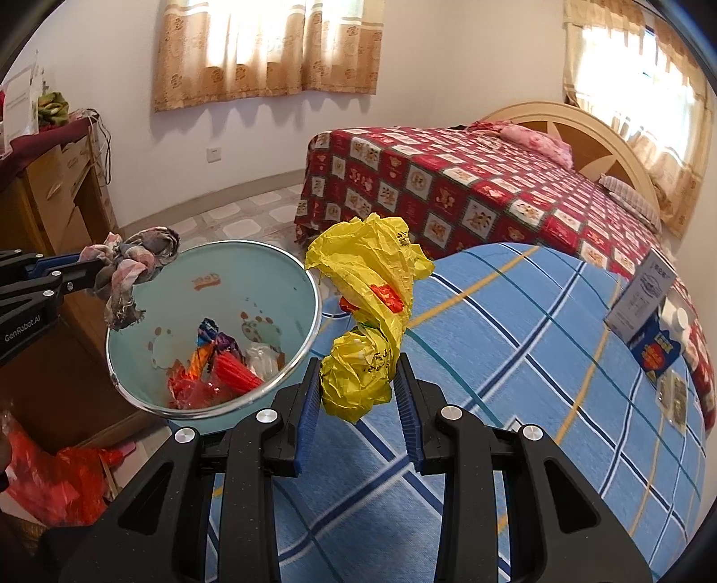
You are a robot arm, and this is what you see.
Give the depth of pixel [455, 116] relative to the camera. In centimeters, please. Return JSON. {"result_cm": 222.5}
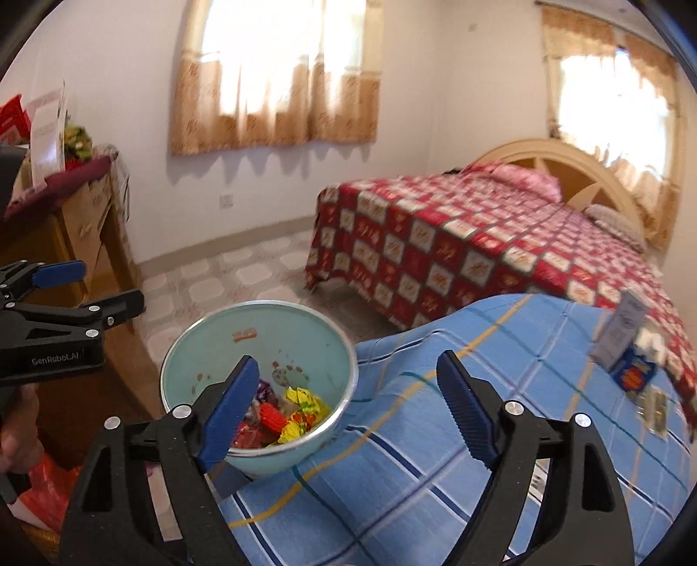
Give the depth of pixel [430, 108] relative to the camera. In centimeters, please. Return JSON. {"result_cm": 229.5}
